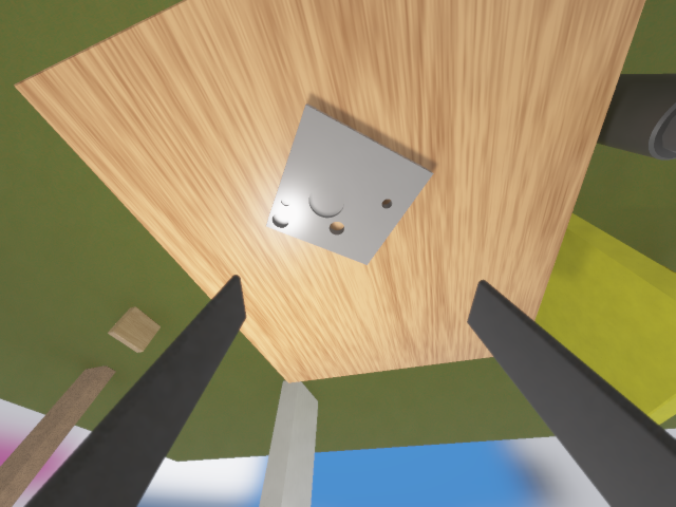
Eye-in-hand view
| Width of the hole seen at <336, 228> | 1.0 inches |
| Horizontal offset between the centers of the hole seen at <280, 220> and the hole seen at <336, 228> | 3.6 inches |
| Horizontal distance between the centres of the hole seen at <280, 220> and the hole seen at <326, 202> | 3.2 inches |
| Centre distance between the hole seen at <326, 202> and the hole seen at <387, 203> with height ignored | 3.6 inches |
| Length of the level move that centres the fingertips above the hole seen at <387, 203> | 3.7 inches |
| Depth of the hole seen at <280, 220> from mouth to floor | 0.4 inches |
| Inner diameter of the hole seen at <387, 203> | 0.6 inches |
